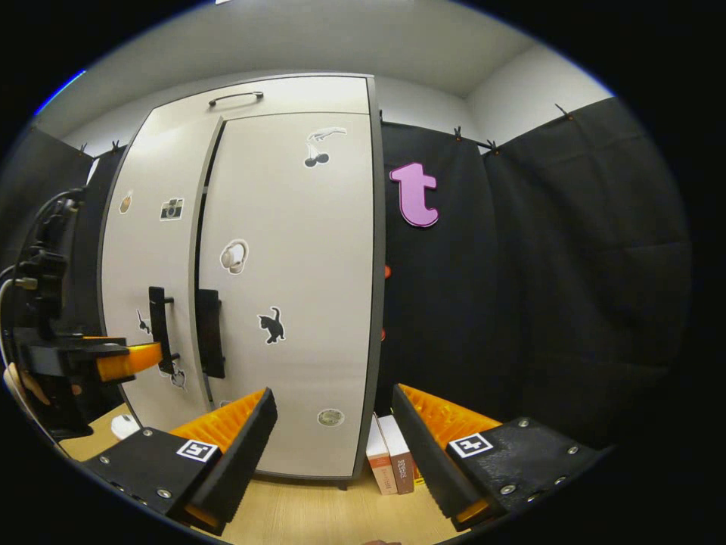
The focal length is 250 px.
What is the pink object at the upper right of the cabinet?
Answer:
It is a pink letter "t" on the black cloth.
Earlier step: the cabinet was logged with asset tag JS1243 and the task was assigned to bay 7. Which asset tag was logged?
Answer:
The logged asset tag was JS1243.
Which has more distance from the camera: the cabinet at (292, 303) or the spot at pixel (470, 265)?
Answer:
the spot at pixel (470, 265)
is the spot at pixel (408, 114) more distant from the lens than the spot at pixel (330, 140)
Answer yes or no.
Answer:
yes
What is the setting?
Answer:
A pale cabinet stands on a light wood-look surface, with black cloth hung around it.
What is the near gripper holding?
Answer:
Nothing, its jaws are empty.
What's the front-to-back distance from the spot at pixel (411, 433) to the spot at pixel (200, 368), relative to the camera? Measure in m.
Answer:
0.178 meters
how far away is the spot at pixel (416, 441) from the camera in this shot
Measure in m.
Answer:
0.087 meters
